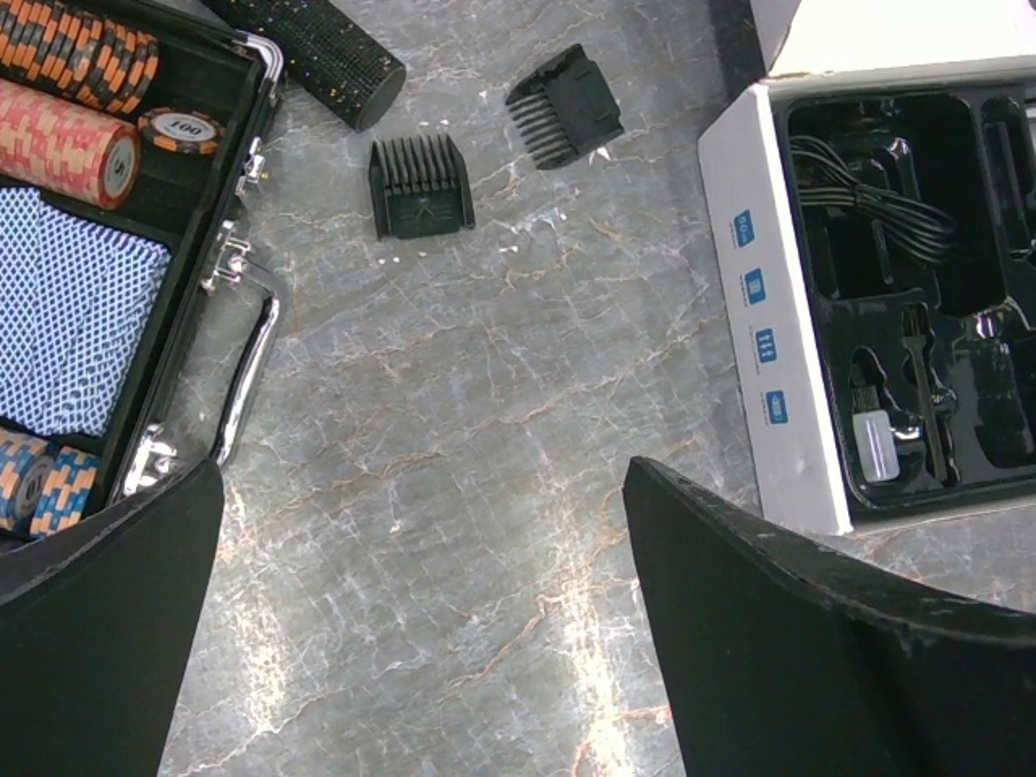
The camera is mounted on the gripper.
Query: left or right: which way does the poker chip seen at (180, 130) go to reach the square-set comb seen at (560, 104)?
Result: right
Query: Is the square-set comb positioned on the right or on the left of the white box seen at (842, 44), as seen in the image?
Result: left
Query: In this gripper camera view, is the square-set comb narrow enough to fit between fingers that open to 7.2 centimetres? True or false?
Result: true
